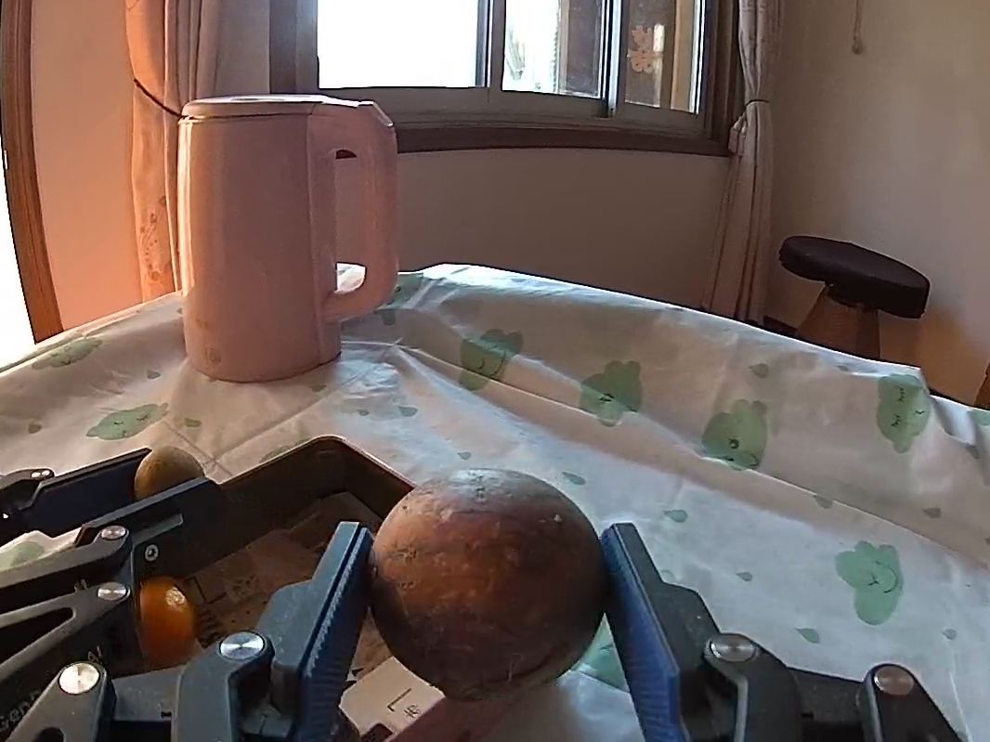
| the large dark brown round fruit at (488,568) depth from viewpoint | 9 cm. |
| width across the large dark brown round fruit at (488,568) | 4 cm. |
